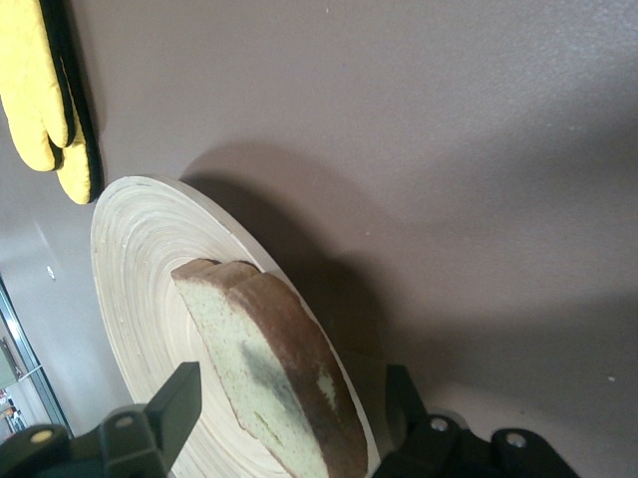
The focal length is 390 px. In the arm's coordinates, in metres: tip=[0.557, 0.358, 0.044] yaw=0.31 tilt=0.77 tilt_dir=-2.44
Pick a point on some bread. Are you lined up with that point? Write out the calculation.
Bread: at (269, 368)
Spot straight below the gripper: (296, 380)
Offset right in the picture ≈ -0.004 m
Offset up in the picture ≈ 0.011 m
Picture right, in the arm's axes = (cos(yaw), sin(yaw)) = (cos(0.31), sin(0.31)) = (0.952, 0.305)
Picture up, in the arm's axes = (-sin(yaw), cos(yaw)) = (-0.305, 0.952)
Move = offset right × picture right + offset up × picture up = -0.004 × (0.952, 0.305) + 0.011 × (-0.305, 0.952) = (-0.007, 0.009) m
Goal = tip + move = (0.557, 0.358) + (-0.007, 0.009) = (0.550, 0.367) m
Length of the move = √((-0.007)² + 0.009²) = 0.011 m
Lined up (within 0.02 m)? 0.011 < 0.02, so yes
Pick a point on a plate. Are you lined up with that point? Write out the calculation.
Plate: at (140, 259)
Spot straight below the gripper: (296, 380)
Offset right in the picture ≈ -0.187 m
Offset up in the picture ≈ -0.005 m, after correcting for the viewing angle (in raw pixels, the point is above the landing spot)
Picture right, in the arm's axes = (cos(yaw), sin(yaw)) = (cos(0.31), sin(0.31)) = (0.952, 0.305)
Picture up, in the arm's axes = (-sin(yaw), cos(yaw)) = (-0.305, 0.952)
Move = offset right × picture right + offset up × picture up = -0.187 × (0.952, 0.305) + (-0.005) × (-0.305, 0.952) = (-0.176, -0.062) m
Goal = tip + move = (0.557, 0.358) + (-0.176, -0.062) = (0.381, 0.296) m
Length of the move = √((-0.176)² + (-0.062)²) = 0.187 m
Lined up (within 0.02 m)? 0.187 ≥ 0.02, so no
